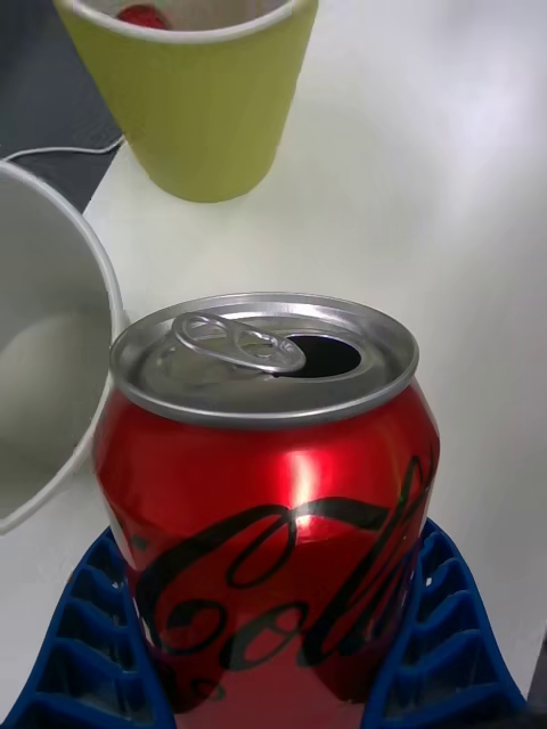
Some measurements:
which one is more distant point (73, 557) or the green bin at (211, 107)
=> Point (73, 557) is deeper.
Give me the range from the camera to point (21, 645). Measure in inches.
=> It's 15.7 inches away.
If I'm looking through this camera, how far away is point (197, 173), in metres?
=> Depth: 0.425 metres.
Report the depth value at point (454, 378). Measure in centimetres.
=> Roughly 46.9 centimetres.
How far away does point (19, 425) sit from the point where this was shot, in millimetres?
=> The camera is 426 millimetres from point (19, 425).
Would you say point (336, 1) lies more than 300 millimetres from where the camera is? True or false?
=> true
